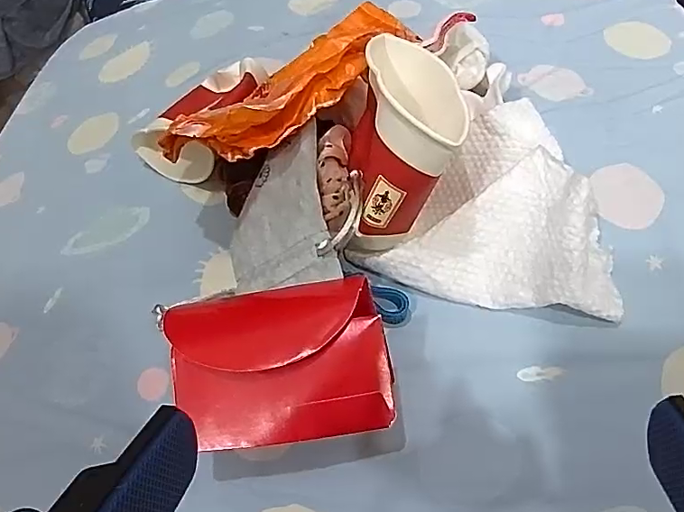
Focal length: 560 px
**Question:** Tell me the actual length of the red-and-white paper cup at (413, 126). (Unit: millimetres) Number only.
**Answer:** 97

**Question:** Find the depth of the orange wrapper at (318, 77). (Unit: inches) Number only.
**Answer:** 10.1

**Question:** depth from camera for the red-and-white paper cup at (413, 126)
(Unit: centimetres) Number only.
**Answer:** 21.4

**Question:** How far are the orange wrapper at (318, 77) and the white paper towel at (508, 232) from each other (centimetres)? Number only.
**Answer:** 11.9

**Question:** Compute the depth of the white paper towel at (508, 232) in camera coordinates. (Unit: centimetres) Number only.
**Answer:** 26.9

